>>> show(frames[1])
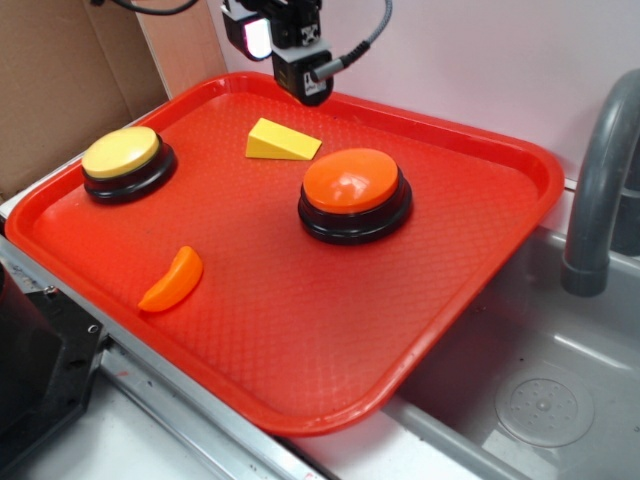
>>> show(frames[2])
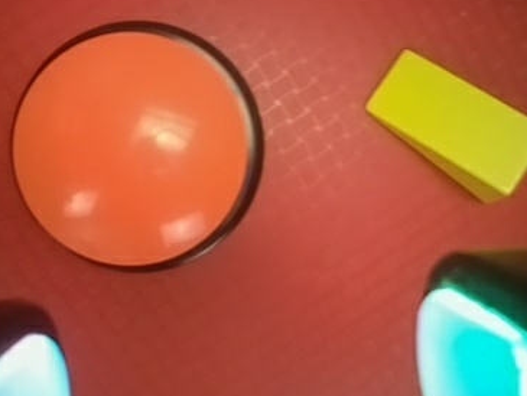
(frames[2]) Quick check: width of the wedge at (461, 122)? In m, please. 0.033 metres
